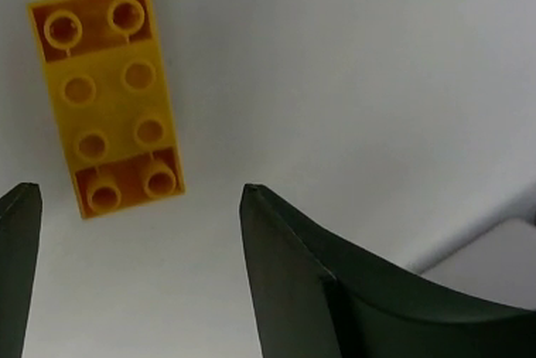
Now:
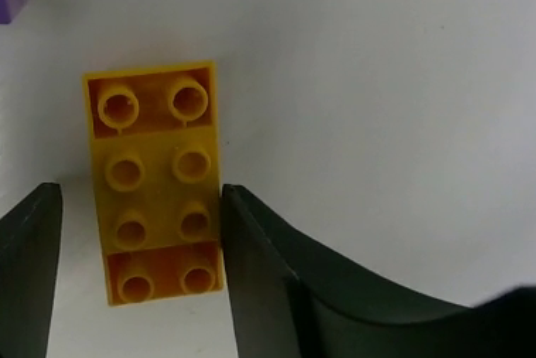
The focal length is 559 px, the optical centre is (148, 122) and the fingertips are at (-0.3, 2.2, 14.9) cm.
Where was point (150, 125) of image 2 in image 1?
[96, 45]
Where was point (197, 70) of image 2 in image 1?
out of view
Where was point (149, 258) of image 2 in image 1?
[112, 169]
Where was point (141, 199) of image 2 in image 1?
[96, 113]
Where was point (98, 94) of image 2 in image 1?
[44, 20]
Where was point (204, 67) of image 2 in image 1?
out of view
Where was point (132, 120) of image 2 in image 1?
[77, 40]
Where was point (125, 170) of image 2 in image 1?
[77, 88]
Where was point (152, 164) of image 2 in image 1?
[101, 80]
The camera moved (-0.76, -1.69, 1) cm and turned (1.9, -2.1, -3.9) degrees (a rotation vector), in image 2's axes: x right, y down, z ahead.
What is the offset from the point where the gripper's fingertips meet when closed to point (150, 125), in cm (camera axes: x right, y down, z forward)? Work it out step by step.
Same point in image 1: (96, 45)
Lens distortion: small
With the camera's turn undone = (96, 45) rotated by (-1.9, 2.1, 3.9) degrees = (121, 61)
Parallax in y = 61 - 125 = -64 px
Pixels from centre = 61 - 122 = -61 px
Depth = (focal length * move down - pixels from centre * move ahead) / parallax = (559 * (-1.69) - (-61) * 1) / (-64) = (-944.71 - (-61)) / (-64) = -883.71 / (-64) = 13.8 cm
Right of the camera = (x - centre x) * depth / focal length = (150 - 148) * 13.8 / 559 = 0.0 cm
Down from the camera = (y - centre y) * depth / focal length = (125 - 122) * 13.8 / 559 = 0.1 cm
Offset = (right, down, depth) - fingertips = (0.0, 0.1, 13.8) - (-0.3, 2.2, 14.9) = (0.3, -2.1, -1.1) cm
Between the fingers? no
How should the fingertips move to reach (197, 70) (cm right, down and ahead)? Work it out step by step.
Same point in image 1: out of view, so can't triangulate
Depth ≈ 13.0 cm
Right of the camera = (x - centre x) * depth / focal length = (197 - 148) * 13.0 / 559 = 1.1 cm
Down from the camera = (y - centre y) * depth / focal length = (70 - 122) * 13.0 / 559 = -1.2 cm
Offset = (right, down, depth) - fingertips = (1.1, -1.2, 13.0) - (-0.3, 2.2, 14.9) = (1.4, -3.4, -1.9) cm
Between the fingers? no
